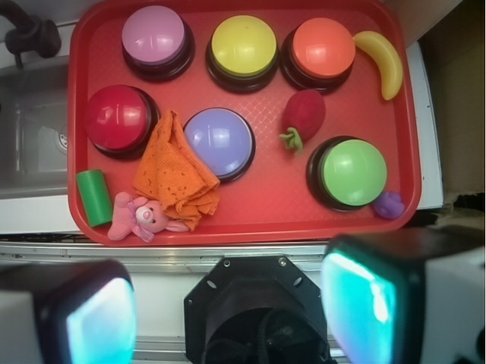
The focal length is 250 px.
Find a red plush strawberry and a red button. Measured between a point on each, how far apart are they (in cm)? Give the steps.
Red plush strawberry: at (304, 111), depth ≈ 25.7 cm
Red button: at (117, 117), depth ≈ 26.6 cm
Offset across the image ≈ 19.8 cm
Depth offset = 26.6 - 25.7 = 0.9 cm
Total distance = √(offset across the image² + depth offset²) = √(19.8² + 0.9²) = 19.8 cm
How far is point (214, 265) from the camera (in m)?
0.289
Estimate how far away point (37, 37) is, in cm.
27.4
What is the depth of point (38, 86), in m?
0.308
